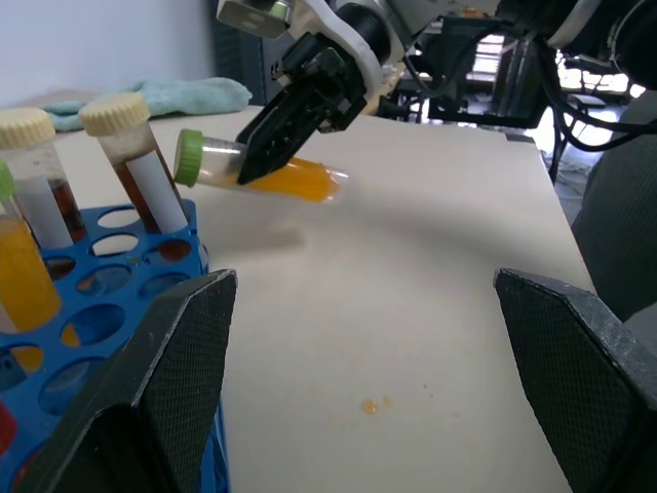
A gripper closing on the green cap at (190,139) needs an opening of about 1.5 cm.
Tip to tip, the green cap at (190,139) measures about 3.3 cm.
From the look of it, the green cap at (190,139) is 24.3 cm from the camera.
